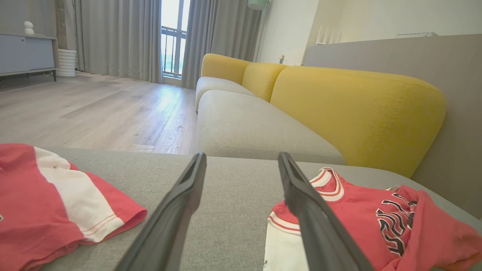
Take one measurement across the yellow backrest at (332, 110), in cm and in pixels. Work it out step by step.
Actual size ≈ 108.9 cm
Opposite edges: (271, 98), (437, 132)
Size in pixels = sqrt((437 - 271)^2 + (132 - 98)^2) = 169 px
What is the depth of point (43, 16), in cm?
209.0
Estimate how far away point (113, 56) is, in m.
3.013
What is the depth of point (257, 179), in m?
0.351
